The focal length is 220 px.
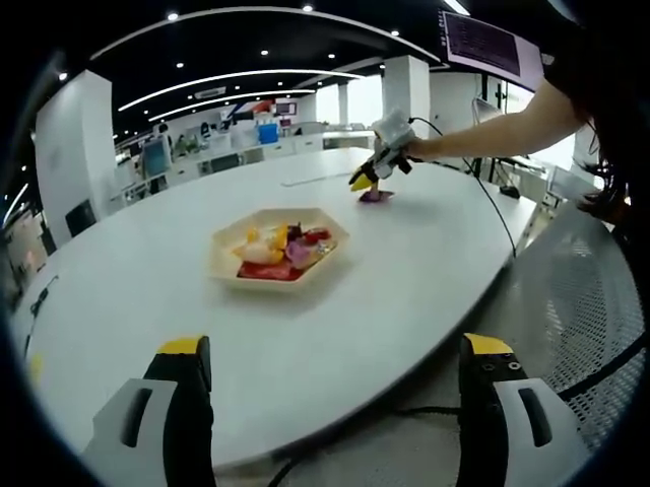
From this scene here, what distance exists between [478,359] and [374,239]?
0.283 meters

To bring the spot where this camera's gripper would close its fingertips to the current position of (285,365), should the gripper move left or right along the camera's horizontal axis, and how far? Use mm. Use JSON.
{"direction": "left", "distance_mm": 41}

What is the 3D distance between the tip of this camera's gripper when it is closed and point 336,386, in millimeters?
73

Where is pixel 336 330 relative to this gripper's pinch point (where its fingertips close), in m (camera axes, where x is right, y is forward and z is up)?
(0.005, 0.079, -0.034)

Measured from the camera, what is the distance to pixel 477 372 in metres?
0.063

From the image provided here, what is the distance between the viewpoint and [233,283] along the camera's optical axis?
0.235 meters

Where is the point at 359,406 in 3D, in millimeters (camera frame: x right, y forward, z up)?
(20, 136, -128)

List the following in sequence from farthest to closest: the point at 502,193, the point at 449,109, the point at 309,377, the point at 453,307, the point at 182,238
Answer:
the point at 449,109, the point at 502,193, the point at 182,238, the point at 453,307, the point at 309,377

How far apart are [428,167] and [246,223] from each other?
2.660ft

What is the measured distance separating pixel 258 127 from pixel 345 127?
8.740 ft

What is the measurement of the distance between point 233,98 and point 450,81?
6013 mm

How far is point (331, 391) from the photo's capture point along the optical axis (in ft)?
0.488

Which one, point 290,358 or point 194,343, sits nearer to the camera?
point 194,343

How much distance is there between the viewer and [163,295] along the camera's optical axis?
23.5 cm

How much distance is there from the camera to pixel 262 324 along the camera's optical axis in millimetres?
209

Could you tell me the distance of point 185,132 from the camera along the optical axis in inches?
181.61

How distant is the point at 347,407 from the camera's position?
13.5 cm

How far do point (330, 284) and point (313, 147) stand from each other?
2.591m

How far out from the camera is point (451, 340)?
19.3cm

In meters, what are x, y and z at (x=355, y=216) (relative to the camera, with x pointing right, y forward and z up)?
(0.044, 0.423, 0.059)

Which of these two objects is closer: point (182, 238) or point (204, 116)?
point (182, 238)

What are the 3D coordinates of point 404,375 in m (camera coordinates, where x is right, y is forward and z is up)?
(0.062, 0.157, -0.115)

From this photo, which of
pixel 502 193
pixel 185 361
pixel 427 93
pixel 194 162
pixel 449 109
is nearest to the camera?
pixel 185 361

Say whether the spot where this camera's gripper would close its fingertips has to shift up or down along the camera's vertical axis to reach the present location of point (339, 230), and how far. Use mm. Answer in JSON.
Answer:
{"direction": "up", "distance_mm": 73}

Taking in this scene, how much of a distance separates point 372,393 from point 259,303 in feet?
0.519

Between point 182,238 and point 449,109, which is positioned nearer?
point 182,238

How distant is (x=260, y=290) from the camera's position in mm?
252
